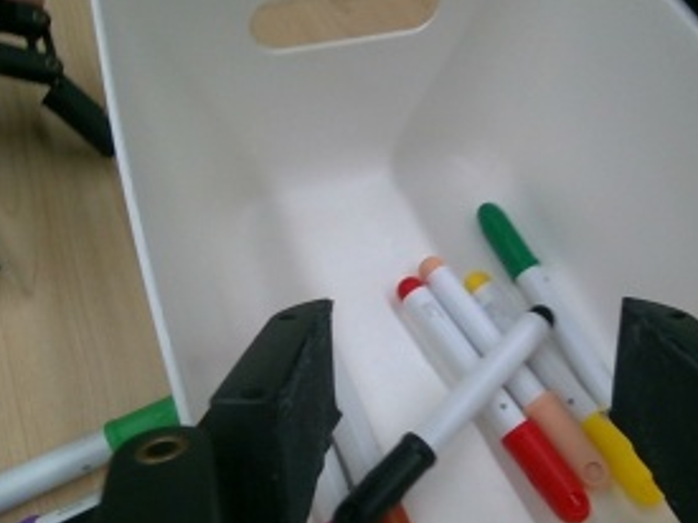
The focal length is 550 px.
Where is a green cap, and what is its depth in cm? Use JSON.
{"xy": [508, 244], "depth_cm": 29.0}
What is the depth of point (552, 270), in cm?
29.1
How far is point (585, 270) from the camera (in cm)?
27.6
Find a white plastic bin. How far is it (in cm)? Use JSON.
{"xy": [316, 158], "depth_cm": 29.3}
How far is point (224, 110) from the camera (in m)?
0.246
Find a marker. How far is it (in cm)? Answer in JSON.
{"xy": [539, 402], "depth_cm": 25.0}
